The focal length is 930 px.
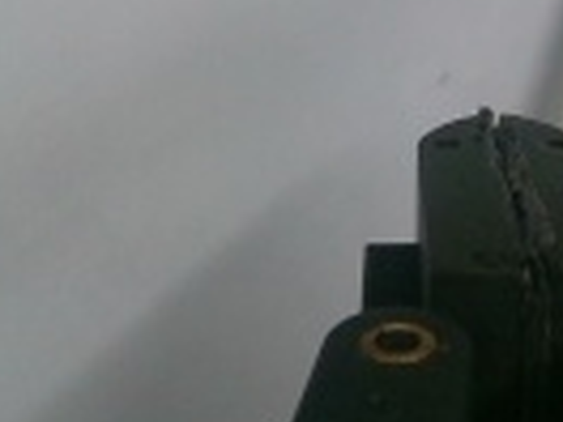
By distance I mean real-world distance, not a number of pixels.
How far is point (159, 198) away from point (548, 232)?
0.09 meters

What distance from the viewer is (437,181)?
0.10m

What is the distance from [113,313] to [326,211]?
39 millimetres

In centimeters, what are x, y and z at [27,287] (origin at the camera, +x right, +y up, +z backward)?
(-4.1, -1.2, -16.0)

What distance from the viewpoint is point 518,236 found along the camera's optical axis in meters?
0.09

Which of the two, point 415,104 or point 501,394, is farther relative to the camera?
point 415,104

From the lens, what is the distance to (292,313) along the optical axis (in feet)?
0.51

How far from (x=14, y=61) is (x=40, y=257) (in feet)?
0.13

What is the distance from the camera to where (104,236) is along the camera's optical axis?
0.16 m

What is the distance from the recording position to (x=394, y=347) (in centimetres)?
7.7

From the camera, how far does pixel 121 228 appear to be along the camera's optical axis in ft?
0.54

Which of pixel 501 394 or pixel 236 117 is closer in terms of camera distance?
pixel 501 394

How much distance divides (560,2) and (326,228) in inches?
2.64

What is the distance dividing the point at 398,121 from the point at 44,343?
2.78 inches

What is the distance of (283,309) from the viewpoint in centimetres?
15.6

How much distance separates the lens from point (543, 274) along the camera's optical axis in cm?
8.1

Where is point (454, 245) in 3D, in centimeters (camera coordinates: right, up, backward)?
(1.6, -0.3, -8.5)

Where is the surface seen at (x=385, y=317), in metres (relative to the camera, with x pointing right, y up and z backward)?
(0.009, -0.009, -0.079)

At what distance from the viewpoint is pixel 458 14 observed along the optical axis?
17.7 cm

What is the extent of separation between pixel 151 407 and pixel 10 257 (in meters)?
0.04
